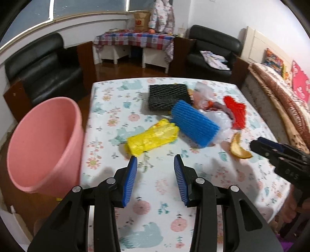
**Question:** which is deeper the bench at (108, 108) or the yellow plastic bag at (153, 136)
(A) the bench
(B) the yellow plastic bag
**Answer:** A

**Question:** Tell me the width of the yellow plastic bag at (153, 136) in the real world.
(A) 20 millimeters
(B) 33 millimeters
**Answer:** B

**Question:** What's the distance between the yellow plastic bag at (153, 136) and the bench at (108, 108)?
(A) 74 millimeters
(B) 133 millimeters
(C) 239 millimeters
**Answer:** B

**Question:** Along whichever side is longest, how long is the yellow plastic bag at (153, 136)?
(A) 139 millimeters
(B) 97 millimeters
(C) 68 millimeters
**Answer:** B

